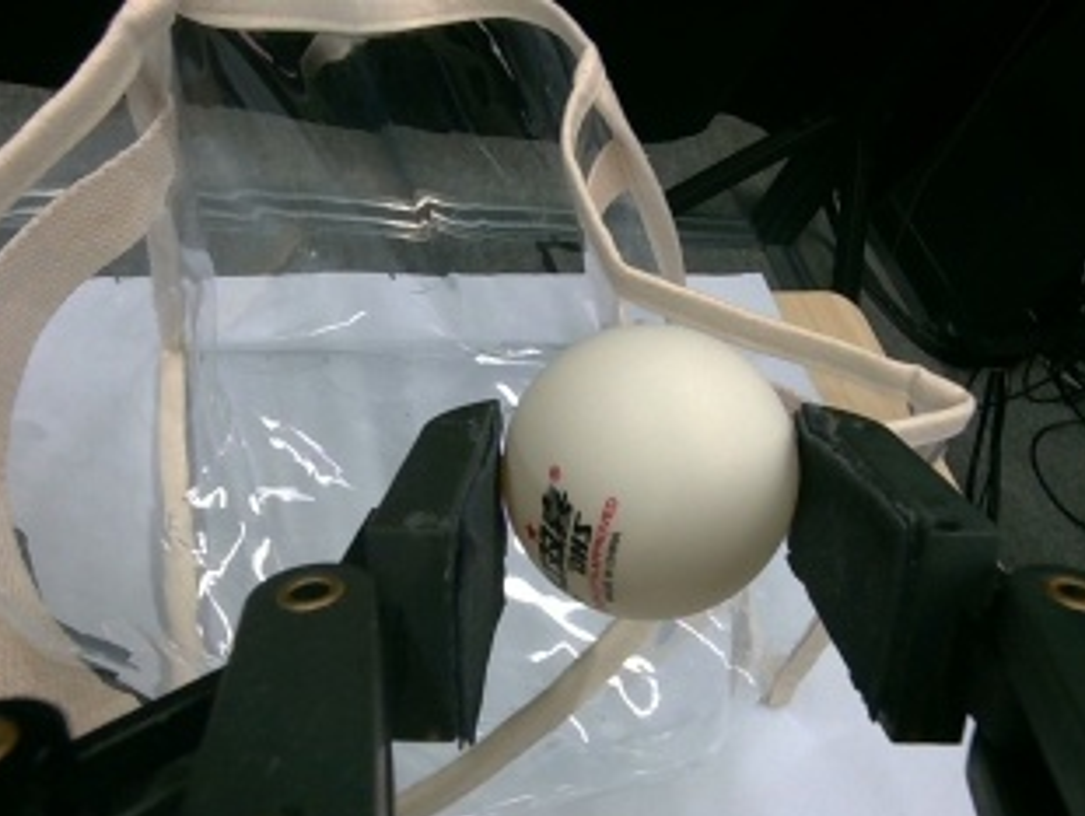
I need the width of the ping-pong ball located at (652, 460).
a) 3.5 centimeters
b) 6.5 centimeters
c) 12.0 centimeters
a
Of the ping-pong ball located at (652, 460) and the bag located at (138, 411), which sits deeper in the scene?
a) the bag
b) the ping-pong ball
a
